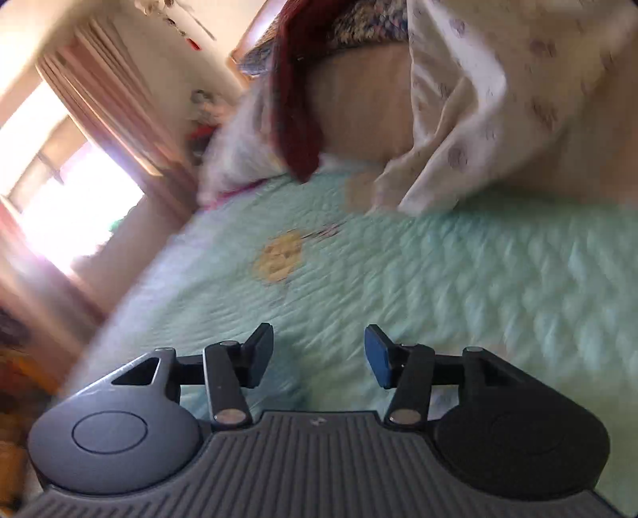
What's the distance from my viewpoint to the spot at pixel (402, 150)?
24.0 cm
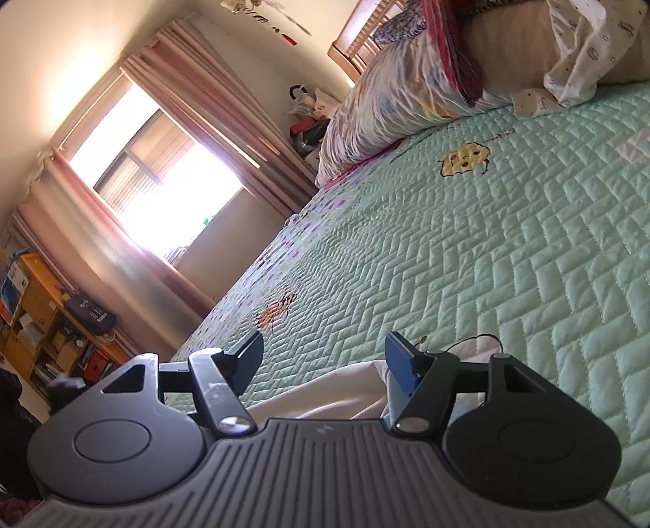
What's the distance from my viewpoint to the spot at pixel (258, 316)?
61.0 cm
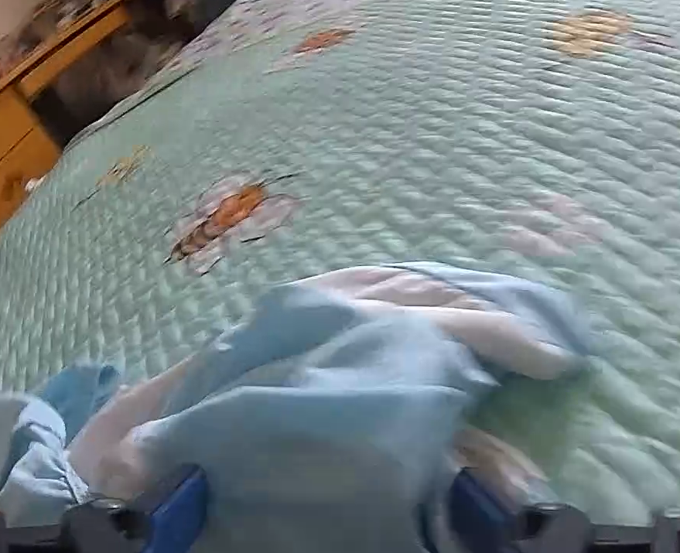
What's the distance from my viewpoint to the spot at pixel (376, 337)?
16.3 cm
